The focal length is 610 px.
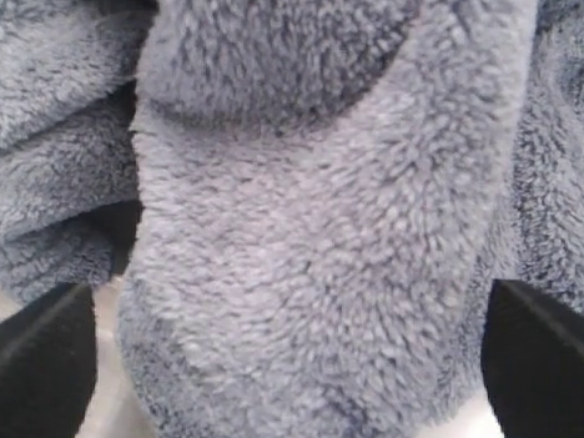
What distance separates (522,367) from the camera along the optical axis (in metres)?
0.107

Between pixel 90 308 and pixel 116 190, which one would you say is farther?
pixel 116 190

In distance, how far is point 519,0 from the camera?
0.333 ft

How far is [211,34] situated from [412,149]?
0.041 metres

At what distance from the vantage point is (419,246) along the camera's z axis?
106mm

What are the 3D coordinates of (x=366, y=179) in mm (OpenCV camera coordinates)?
(13, -7, 105)

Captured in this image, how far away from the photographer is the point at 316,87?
11.6 cm

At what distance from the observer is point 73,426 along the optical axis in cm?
11.2

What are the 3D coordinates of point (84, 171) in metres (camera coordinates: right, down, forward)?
(-0.050, -0.011, 0.147)

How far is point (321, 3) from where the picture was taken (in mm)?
105

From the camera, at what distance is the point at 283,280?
0.108 m

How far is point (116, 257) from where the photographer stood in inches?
6.99

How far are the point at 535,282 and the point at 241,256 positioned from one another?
0.339 ft

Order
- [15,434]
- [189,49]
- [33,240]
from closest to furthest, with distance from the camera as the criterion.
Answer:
[15,434] < [189,49] < [33,240]

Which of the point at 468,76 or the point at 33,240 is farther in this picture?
the point at 33,240

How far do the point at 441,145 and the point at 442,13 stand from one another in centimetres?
2.2

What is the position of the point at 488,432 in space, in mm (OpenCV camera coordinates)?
(60, 65, 193)

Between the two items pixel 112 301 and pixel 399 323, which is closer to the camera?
pixel 399 323

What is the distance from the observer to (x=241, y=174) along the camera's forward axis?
4.78 inches

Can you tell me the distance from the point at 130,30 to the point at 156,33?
0.024 meters

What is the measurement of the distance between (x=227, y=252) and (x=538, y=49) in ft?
0.390

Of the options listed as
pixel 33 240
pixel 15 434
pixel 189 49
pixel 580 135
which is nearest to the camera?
pixel 15 434

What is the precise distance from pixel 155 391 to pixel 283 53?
67 mm
